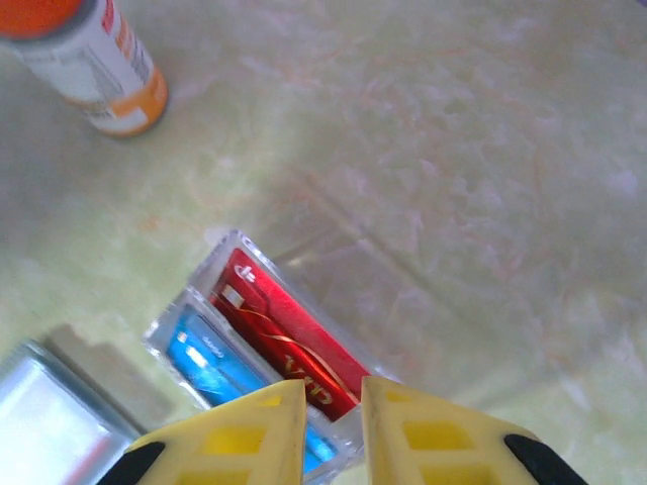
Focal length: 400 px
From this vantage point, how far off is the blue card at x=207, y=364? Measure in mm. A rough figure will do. About 188 mm from the camera.
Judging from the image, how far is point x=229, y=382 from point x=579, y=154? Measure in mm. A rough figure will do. approx 244 mm
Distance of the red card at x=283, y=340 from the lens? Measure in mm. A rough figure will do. That's 179 mm.
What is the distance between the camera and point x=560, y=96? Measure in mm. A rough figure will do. Estimated at 251 mm.
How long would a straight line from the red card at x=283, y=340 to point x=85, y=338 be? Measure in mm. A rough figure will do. Roughly 125 mm.
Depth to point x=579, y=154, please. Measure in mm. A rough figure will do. 243 mm, roughly.
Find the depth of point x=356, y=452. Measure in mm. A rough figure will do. That's 163 mm.
